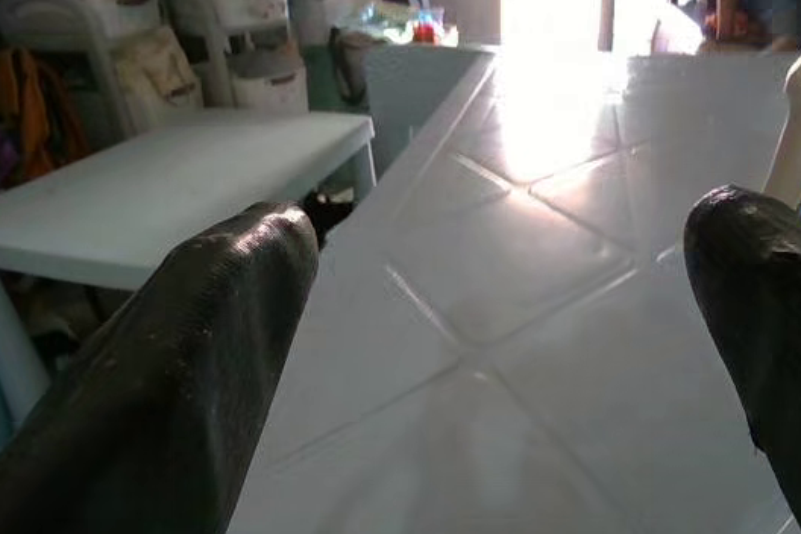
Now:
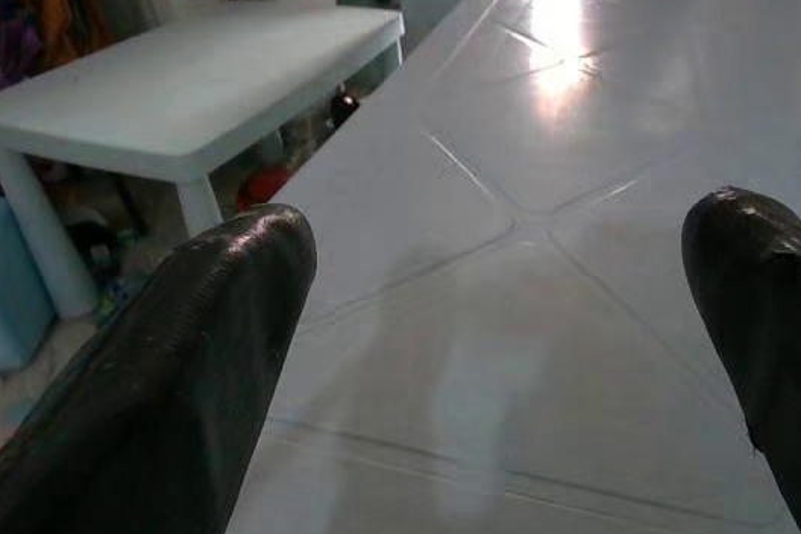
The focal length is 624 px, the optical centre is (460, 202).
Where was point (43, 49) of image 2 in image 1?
[19, 162]
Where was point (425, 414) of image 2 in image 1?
out of view
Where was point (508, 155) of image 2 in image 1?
[460, 287]
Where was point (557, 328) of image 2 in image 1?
[497, 456]
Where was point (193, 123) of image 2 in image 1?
[168, 233]
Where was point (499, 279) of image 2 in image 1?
[449, 411]
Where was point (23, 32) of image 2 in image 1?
[1, 146]
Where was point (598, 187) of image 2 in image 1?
[537, 317]
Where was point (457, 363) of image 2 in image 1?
[410, 494]
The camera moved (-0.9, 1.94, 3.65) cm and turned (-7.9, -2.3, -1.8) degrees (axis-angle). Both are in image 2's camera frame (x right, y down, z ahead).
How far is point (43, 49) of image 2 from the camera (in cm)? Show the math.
In image 1: (19, 162)
Lens distortion: small
Corrected for the turn = (19, 162) rotated by (7.9, 2.3, 1.8) degrees = (50, 63)
Disparity in y = 63 - 49 = 14 px
Pixels from centre = 63 - 202 = -139 px
Depth = (focal length × move down - pixels from centre × move ahead) / disparity = (624 × 1.94 - (-139) × 3.65) / 14 = (1210.56 - (-507.35)) / 14 = 1717.91 / 14 = 122.7 cm
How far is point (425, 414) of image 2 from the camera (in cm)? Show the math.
In image 1: out of view, so can't triangulate
Depth ≈ 15.3 cm
